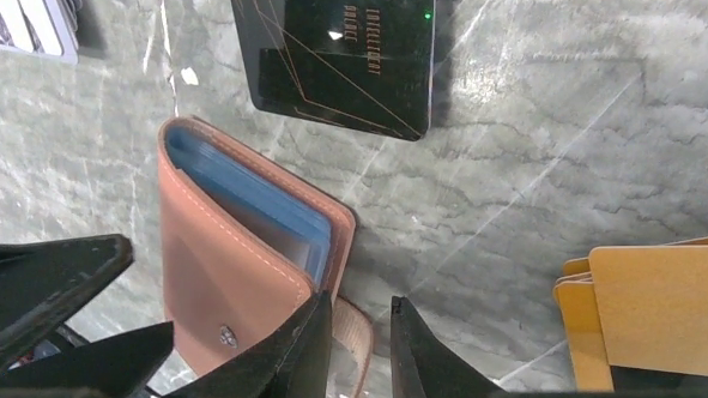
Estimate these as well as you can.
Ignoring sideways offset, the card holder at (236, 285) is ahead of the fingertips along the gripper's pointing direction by 0.013 m.
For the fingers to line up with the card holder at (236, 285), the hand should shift 0.039 m to the left.
